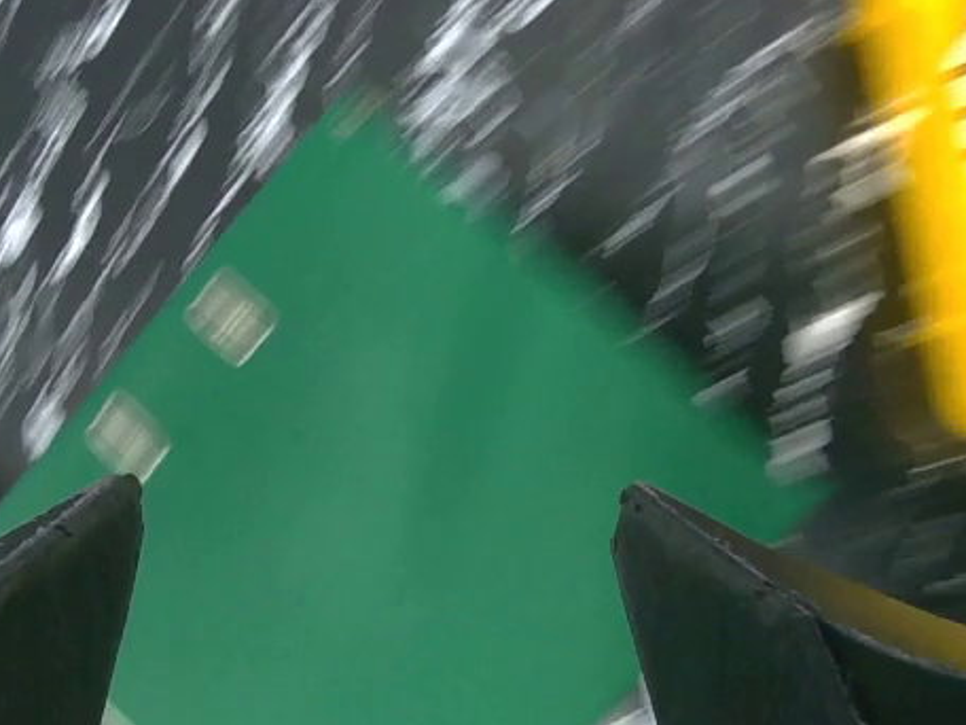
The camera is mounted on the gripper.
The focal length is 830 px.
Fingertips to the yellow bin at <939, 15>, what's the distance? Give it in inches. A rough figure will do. 13
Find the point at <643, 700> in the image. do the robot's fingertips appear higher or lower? higher
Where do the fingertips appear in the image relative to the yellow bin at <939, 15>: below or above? below
